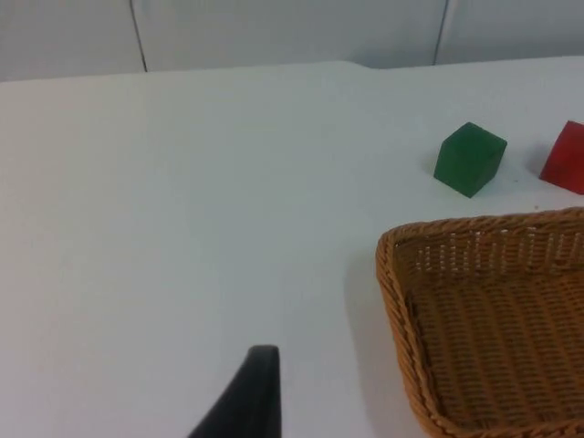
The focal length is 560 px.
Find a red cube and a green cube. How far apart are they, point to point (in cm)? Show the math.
Red cube: at (562, 171), depth ≈ 59.5 cm
Green cube: at (471, 154), depth ≈ 57.2 cm
Gap across the image ≈ 10.4 cm
Depth gap = 59.5 − 57.2 = 2.3 cm
Total distance = √(gap across the image² + depth gap²) = √(10.4² + 2.3²) = 10.7 cm
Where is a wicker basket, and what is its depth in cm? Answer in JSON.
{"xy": [484, 292], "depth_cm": 50.6}
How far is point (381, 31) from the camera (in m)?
0.748
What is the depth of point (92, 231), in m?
0.566
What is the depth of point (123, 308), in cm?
50.4
